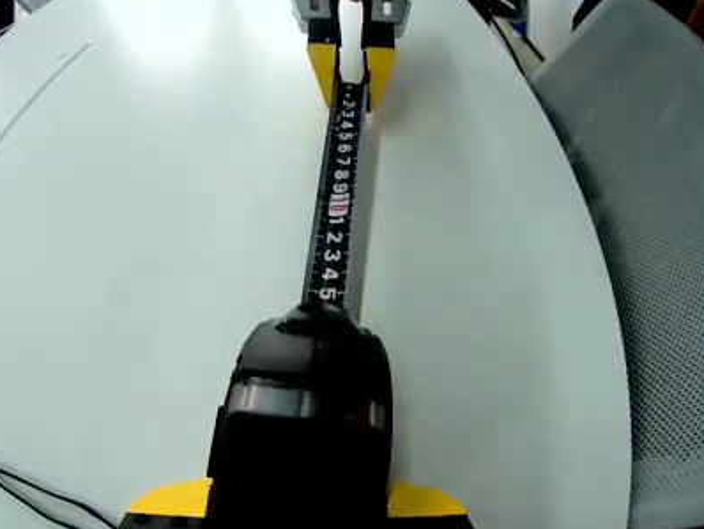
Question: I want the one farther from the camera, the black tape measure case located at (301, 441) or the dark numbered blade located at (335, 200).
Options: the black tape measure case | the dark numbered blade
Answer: the dark numbered blade

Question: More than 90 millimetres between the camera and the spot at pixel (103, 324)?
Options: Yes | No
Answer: Yes

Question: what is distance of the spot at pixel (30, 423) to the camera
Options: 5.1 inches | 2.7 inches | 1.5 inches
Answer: 5.1 inches

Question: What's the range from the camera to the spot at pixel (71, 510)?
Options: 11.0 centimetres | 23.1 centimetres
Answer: 11.0 centimetres

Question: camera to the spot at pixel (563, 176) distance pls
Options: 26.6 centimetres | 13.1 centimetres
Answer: 26.6 centimetres

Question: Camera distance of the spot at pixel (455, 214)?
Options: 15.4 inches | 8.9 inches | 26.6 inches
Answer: 8.9 inches

